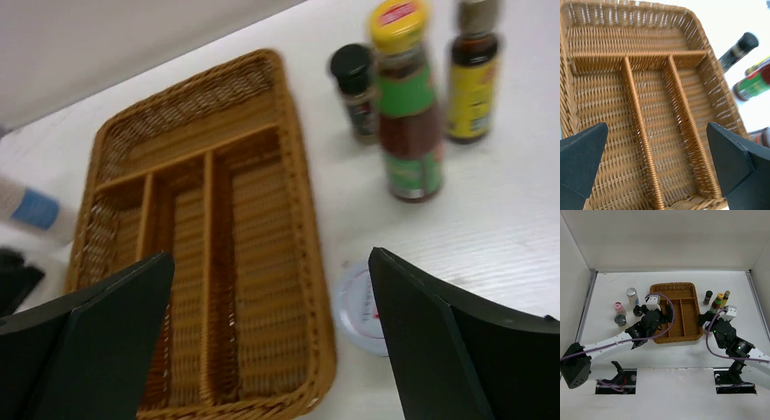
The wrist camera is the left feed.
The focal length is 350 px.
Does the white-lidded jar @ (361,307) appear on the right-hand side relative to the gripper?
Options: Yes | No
Yes
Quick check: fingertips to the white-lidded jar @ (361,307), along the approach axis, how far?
0.6 inches.
